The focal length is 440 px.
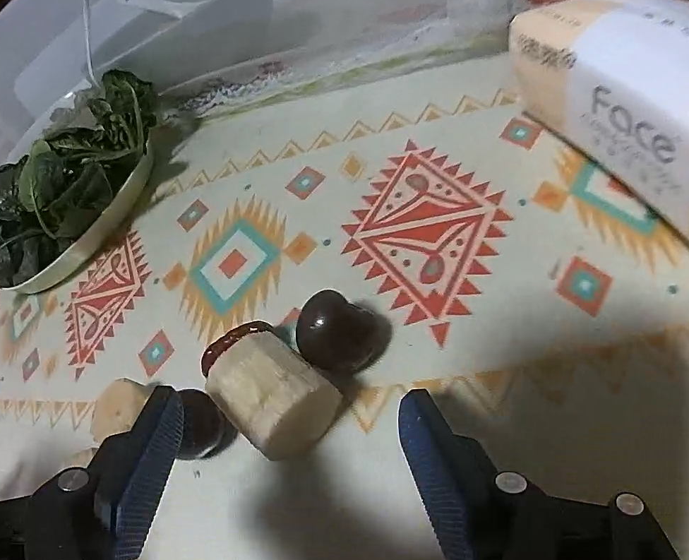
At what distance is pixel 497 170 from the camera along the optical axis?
0.18 meters

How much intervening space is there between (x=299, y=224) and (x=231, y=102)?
0.15m

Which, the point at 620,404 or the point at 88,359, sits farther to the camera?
the point at 88,359

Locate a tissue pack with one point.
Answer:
(669,126)

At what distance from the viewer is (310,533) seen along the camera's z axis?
0.12 meters

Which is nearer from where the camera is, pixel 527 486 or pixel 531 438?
pixel 527 486

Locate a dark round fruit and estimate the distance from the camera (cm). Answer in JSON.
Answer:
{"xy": [340, 335], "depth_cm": 13.8}

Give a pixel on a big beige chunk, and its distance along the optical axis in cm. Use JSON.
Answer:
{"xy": [270, 395], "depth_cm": 11.6}

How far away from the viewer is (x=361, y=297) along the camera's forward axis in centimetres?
16.8

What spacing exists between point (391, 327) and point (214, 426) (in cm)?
7.3

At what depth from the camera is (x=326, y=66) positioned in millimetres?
261

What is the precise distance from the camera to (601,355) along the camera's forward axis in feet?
0.41

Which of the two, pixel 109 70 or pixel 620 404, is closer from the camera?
pixel 620 404

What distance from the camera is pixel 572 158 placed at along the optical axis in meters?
0.17

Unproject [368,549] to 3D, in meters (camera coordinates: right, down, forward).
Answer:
(0.010, 0.082, 0.114)

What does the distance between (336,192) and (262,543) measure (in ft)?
0.51

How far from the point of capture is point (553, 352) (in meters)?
0.13

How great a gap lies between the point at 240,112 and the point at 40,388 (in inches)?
9.08

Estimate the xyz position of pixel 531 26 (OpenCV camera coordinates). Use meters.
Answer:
(0.082, -0.105, 0.147)

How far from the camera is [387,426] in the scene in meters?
0.14
